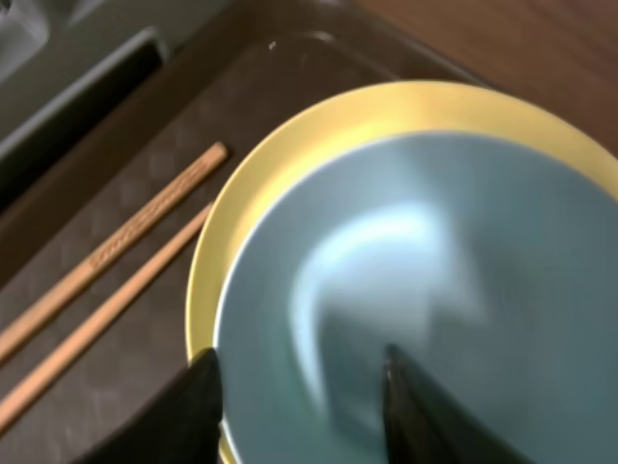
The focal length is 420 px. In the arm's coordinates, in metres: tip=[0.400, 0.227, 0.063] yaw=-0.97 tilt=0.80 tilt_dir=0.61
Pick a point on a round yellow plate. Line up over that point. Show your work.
Round yellow plate: at (384, 110)
Going straight down, the gripper lands at: (294, 386)
Gap right in the picture ≈ 0.037 m
Gap up in the picture ≈ 0.110 m
Picture right, in the arm's axes = (cos(yaw), sin(yaw)) = (cos(-0.97), sin(-0.97)) = (0.565, -0.825)
Picture up, in the arm's axes = (-sin(yaw), cos(yaw)) = (0.825, 0.565)
Move = gap right * picture right + gap up * picture up = 0.037 * (0.565, -0.825) + 0.110 * (0.825, 0.565) = (0.112, 0.032) m
Target = tip + move = (0.400, 0.227) + (0.112, 0.032) = (0.512, 0.259) m
Length of the move = sqrt(0.112^2 + 0.032^2) = 0.116 m
Already lined up (within 0.02 m)? 0.116 >= 0.02, so no
